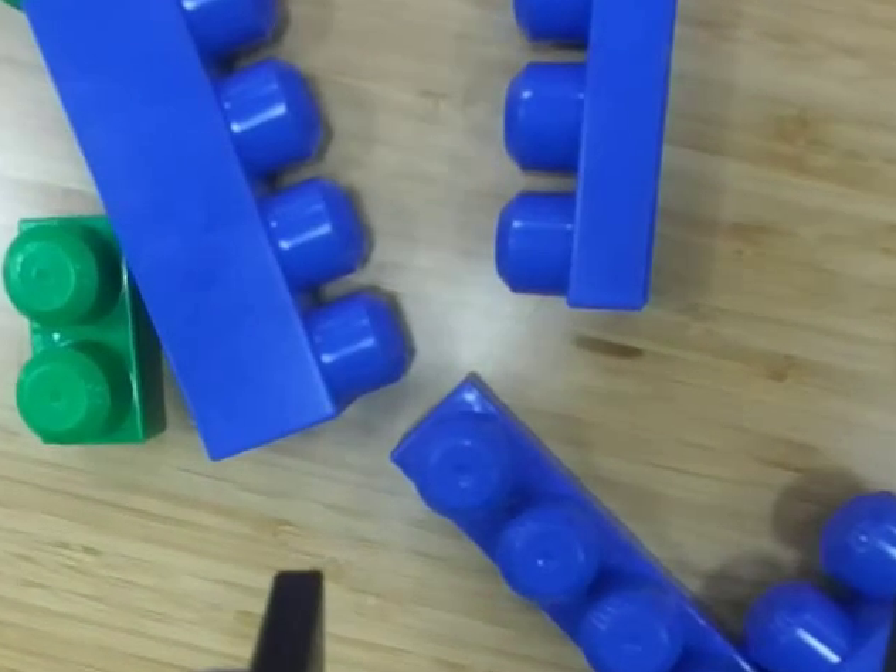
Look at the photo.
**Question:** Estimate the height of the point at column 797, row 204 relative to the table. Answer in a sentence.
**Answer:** It's 0.0 cm up.

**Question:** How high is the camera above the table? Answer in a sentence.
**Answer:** The camera is at 29.6 cm.

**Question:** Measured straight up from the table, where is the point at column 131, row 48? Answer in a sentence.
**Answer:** Its height is 3.1 cm.

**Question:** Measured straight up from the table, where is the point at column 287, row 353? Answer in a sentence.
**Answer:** Its height is 3.2 cm.

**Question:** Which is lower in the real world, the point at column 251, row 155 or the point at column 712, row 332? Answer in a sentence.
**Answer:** It's the point at column 712, row 332.

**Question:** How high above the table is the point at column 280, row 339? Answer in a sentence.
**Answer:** It's 3.2 cm up.

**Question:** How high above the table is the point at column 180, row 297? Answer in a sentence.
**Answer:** Its height is 3.2 cm.

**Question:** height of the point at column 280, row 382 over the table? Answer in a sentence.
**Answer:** It's 3.2 cm up.

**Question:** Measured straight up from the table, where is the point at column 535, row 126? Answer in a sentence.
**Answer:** Its height is 2.5 cm.

